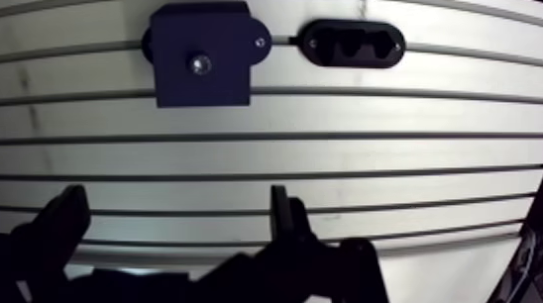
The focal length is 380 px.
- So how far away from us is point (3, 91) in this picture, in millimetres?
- 335 millimetres
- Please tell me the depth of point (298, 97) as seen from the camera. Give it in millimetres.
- 374 millimetres
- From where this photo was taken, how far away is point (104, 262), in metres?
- 0.452 metres
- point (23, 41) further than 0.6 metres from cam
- No
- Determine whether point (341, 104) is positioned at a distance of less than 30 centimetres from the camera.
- No
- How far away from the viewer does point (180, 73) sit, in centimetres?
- 28.0 centimetres
